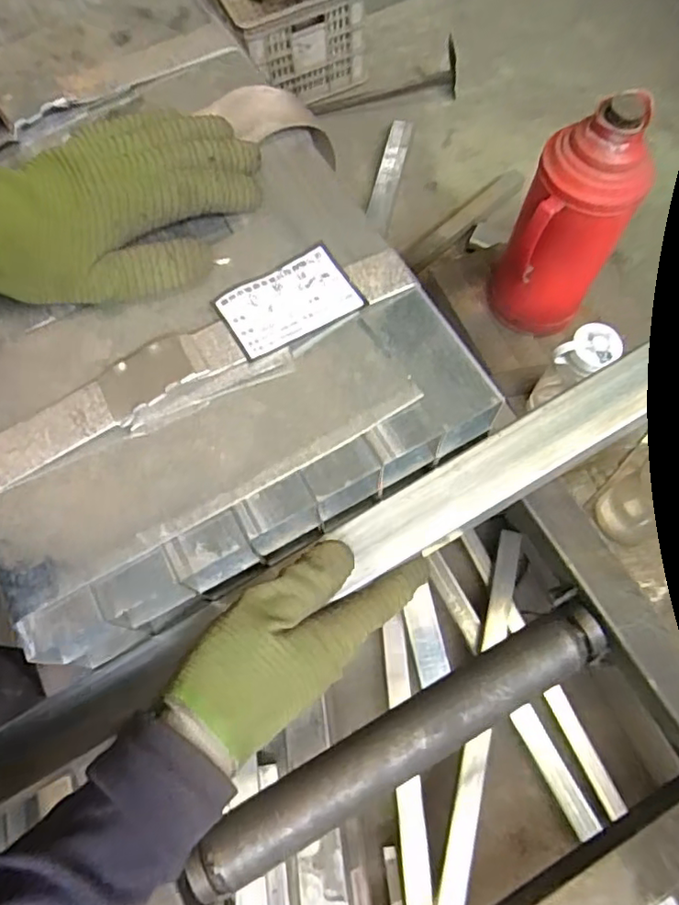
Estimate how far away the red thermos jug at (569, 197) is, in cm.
88.2
